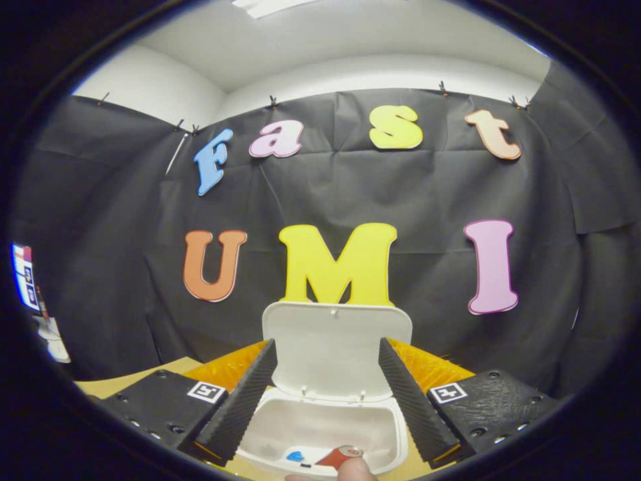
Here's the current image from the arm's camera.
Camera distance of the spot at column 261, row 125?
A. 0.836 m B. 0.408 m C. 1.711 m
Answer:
A. 0.836 m
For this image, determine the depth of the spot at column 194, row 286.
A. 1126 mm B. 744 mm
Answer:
B. 744 mm
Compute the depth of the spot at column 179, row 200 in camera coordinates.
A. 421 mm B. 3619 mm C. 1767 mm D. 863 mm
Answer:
D. 863 mm
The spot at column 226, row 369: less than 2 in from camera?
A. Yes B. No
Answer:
B. No
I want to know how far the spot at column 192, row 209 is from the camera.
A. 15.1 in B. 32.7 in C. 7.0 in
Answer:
B. 32.7 in
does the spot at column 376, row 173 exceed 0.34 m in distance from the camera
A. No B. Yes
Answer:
B. Yes
